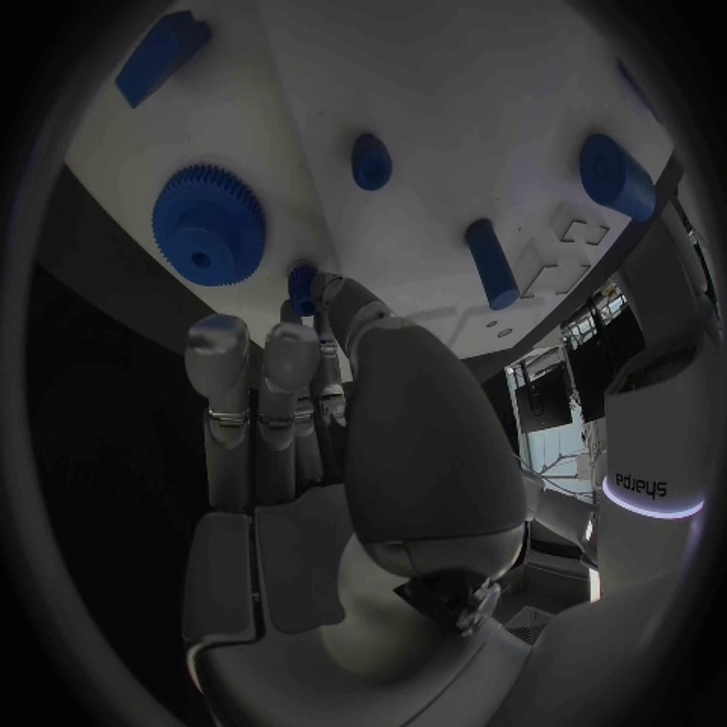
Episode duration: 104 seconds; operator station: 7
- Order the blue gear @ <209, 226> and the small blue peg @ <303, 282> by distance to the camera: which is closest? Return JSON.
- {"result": "blue gear"}
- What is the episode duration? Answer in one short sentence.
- The episode duration is 104 seconds.
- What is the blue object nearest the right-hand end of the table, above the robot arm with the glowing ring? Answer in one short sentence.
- It is a thick blue cylinder.
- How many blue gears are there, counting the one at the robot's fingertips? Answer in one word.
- Two
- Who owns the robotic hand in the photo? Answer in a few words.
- Can't tell from the photo.
